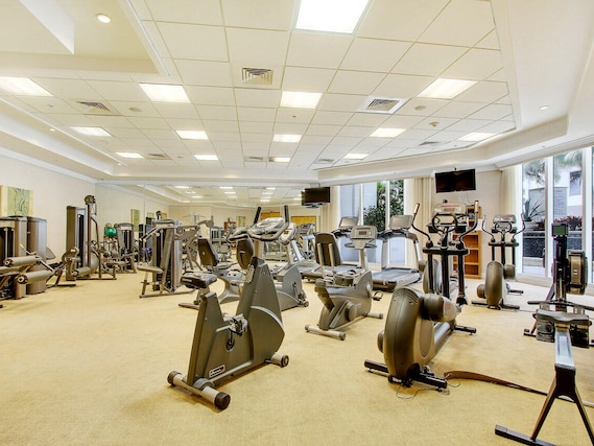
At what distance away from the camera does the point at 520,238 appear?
7.44 meters

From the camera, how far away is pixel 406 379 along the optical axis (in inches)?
87.8

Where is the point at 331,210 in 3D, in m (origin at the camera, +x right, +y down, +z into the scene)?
(1.16, -0.43, 10.89)

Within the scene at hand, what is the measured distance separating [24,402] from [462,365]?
317 centimetres

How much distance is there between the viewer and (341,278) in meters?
3.79

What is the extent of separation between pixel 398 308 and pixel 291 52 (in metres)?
2.77

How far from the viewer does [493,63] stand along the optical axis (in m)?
3.59

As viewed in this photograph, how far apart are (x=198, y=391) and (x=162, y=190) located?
12846 millimetres

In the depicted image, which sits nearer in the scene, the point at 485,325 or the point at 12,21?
the point at 12,21

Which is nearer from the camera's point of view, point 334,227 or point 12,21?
point 12,21

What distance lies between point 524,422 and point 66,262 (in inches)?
298

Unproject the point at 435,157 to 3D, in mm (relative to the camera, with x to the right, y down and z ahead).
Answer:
(3436, -1631, 7995)

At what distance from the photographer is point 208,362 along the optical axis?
84.0 inches

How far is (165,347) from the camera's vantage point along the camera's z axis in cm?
303

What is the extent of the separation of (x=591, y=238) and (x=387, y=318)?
5925 millimetres

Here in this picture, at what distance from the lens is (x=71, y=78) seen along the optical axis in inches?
155

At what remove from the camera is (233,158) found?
8236 mm

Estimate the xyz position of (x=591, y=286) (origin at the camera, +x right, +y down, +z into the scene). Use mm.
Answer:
(5221, 1129, 5749)

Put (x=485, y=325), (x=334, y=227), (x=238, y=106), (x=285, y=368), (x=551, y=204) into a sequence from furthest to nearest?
(x=334, y=227) > (x=551, y=204) > (x=238, y=106) > (x=485, y=325) > (x=285, y=368)

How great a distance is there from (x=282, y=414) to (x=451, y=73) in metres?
4.01

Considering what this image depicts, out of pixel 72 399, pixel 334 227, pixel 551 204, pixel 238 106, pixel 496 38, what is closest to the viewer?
pixel 72 399

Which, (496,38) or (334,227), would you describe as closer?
(496,38)

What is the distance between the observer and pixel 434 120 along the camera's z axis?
553 cm
